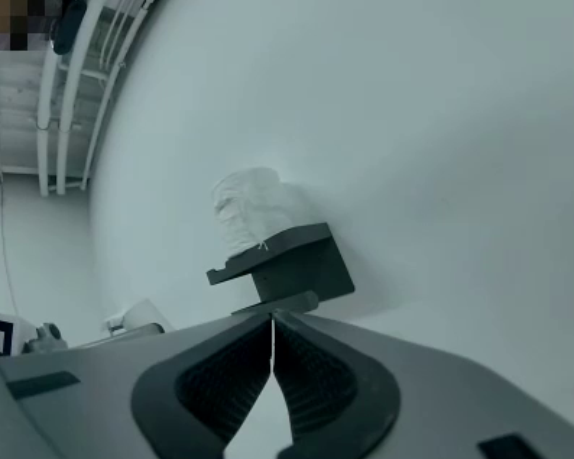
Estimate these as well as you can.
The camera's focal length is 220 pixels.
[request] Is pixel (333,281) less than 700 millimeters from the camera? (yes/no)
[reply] yes
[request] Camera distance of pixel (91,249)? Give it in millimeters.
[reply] 1721 millimeters
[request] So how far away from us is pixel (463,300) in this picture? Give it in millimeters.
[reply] 204 millimeters
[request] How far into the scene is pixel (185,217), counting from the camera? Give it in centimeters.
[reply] 51.6 centimeters
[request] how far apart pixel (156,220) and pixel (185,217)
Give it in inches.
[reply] 7.8 inches
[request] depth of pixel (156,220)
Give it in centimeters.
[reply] 63.2 centimeters
